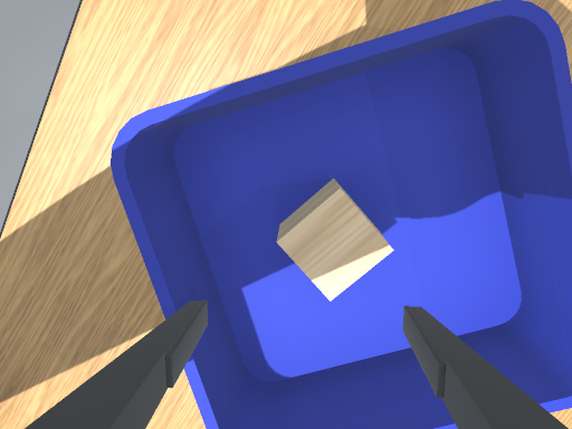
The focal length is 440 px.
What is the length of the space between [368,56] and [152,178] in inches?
4.59

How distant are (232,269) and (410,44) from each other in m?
0.163

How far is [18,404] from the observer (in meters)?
0.299

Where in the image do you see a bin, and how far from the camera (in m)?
[422,178], 0.257 m

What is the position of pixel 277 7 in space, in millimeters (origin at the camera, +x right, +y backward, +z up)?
(-5, -244, 115)

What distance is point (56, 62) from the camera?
251mm

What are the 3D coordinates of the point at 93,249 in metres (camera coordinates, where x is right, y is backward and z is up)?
(-0.121, -0.275, -0.022)

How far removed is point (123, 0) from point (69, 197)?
11.9cm

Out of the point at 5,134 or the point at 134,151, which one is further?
the point at 5,134

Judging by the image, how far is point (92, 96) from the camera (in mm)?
256

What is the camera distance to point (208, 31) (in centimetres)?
24.7

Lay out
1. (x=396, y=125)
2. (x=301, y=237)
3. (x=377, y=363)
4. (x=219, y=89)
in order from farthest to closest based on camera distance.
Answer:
(x=377, y=363)
(x=396, y=125)
(x=301, y=237)
(x=219, y=89)

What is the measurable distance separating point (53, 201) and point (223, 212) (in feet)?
0.348

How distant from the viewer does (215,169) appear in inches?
10.22

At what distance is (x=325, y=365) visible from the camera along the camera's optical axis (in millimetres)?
283

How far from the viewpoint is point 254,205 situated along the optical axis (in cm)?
26.3

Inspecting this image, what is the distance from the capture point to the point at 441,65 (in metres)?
0.244

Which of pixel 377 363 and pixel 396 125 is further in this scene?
pixel 377 363

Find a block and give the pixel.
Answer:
(332,240)
